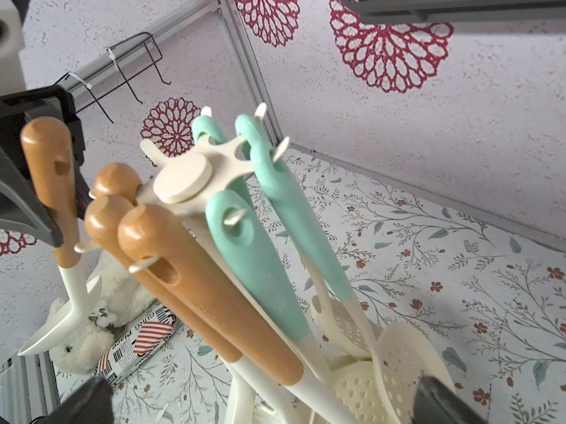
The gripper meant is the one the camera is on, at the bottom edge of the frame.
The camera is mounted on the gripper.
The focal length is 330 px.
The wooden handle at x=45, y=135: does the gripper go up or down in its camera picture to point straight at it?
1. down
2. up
2

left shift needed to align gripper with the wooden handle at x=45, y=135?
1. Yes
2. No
1

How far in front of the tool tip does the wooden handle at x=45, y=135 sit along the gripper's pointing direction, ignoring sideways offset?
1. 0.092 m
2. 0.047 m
1

